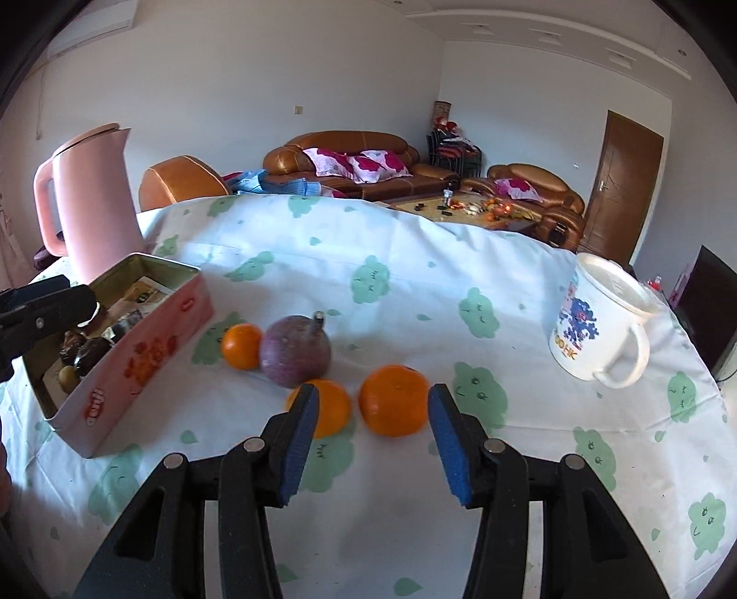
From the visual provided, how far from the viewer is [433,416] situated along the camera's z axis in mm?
107

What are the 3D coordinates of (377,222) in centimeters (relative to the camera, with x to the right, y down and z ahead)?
(0.7, -11.2, 32.3)

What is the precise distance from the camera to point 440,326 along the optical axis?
26.1 centimetres

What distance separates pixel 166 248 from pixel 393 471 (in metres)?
0.425

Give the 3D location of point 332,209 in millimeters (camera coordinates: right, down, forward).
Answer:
(-49, -135, 334)

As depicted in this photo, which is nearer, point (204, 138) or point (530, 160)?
point (204, 138)

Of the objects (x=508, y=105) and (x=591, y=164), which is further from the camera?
(x=508, y=105)

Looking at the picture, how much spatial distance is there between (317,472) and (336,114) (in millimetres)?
3320

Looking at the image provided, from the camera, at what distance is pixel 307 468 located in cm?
14.8

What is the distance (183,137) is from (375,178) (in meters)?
1.777

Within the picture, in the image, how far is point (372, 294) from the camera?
0.960 ft

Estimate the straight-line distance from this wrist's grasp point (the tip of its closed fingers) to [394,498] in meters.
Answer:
0.067

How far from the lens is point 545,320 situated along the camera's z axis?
279 mm

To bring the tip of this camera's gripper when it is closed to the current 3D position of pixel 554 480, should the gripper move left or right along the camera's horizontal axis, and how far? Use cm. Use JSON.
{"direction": "right", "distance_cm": 5.2}

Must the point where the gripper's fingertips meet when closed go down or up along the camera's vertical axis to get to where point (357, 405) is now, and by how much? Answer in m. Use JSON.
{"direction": "down", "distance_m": 0.024}

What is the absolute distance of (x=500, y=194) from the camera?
272.3 cm

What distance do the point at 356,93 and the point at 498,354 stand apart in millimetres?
3457

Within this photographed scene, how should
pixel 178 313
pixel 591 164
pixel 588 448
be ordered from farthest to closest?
pixel 591 164 > pixel 178 313 > pixel 588 448

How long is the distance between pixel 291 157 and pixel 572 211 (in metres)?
3.102

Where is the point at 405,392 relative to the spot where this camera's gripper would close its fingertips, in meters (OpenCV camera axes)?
(0.019, 0.008, 0.032)

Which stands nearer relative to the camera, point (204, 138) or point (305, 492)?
point (305, 492)

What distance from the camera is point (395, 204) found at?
167.8cm

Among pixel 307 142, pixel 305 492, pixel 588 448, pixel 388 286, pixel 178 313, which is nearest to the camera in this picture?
pixel 305 492

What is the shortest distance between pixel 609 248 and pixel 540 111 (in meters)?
2.102

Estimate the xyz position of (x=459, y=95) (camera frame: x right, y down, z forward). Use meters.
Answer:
(1.326, -3.363, 3.148)

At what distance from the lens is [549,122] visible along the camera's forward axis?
8.369 ft

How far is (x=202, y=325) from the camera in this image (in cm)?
23.4
